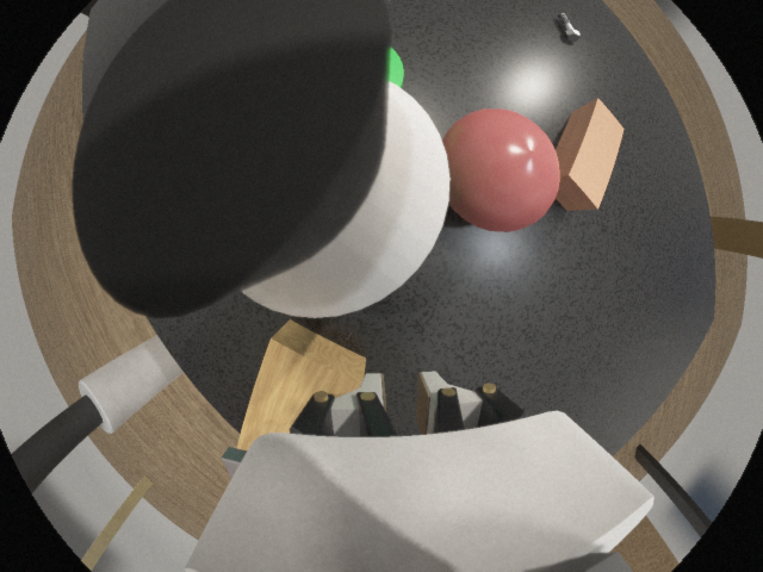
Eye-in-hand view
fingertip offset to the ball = Right 32 mm, up 89 mm, back 15 mm
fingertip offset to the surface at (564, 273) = Right 113 mm, up 49 mm, forward 39 mm
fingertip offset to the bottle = Left 17 mm, up 64 mm, back 81 mm
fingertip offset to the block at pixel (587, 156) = Right 104 mm, up 116 mm, forward 5 mm
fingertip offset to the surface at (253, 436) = Left 90 mm, down 55 mm, forward 27 mm
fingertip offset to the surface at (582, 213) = Right 127 mm, up 90 mm, forward 35 mm
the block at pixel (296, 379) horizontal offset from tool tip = Left 51 mm
